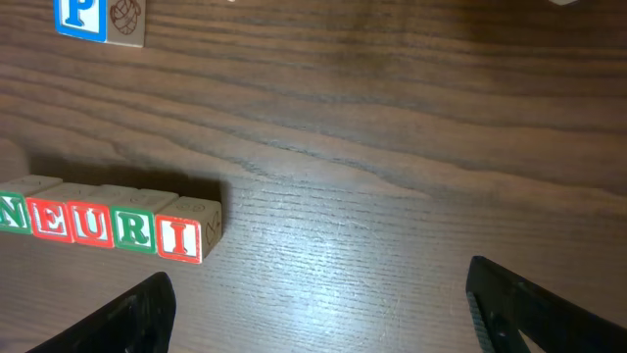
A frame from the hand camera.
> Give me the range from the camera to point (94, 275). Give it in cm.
25.5 cm
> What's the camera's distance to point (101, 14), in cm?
15.9 cm
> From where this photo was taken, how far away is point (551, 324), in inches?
2.5 in
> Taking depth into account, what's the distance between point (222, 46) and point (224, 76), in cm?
1.7 cm
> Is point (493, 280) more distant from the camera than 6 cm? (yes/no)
Yes
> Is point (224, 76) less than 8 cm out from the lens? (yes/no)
No
